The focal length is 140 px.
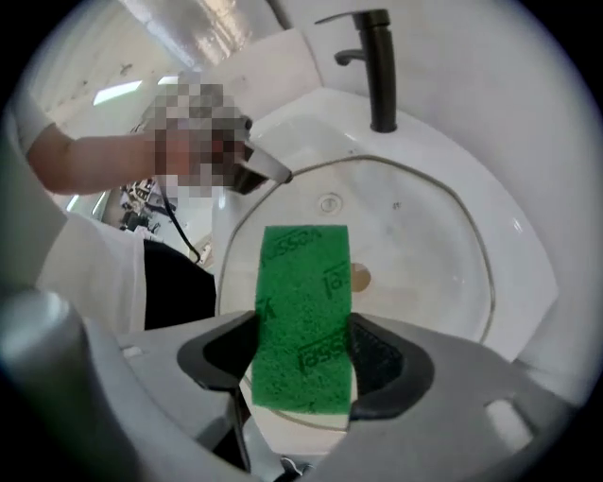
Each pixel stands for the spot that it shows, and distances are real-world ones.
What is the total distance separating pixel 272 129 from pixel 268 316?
1.484ft

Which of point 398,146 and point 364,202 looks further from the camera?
point 364,202

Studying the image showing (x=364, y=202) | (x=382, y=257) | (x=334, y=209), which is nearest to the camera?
(x=382, y=257)

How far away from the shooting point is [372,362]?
5.1cm

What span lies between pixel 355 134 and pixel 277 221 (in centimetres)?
25.1

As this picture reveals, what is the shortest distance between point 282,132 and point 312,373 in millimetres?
491

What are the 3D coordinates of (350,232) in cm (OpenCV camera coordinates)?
(9.6, -1.6, 27.2)

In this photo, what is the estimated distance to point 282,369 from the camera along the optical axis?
73mm

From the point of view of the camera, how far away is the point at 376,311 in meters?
0.21

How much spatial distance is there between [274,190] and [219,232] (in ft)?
0.65

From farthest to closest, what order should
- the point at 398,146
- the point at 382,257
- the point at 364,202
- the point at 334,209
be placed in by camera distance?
the point at 334,209, the point at 364,202, the point at 382,257, the point at 398,146

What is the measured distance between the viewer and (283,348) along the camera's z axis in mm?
78

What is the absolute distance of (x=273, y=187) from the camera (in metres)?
0.38

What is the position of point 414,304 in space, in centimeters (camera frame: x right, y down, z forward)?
(17.6, 10.0, 17.7)

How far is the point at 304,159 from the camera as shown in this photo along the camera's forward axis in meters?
0.37

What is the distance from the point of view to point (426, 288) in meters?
0.17

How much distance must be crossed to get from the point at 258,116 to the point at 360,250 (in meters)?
0.55

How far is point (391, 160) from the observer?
0.16m

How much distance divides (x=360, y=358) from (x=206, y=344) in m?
0.08

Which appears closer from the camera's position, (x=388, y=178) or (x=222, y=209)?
(x=388, y=178)

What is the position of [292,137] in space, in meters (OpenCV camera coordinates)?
(-0.027, -0.306, 0.368)

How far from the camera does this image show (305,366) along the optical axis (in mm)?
74

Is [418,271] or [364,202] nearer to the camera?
[418,271]
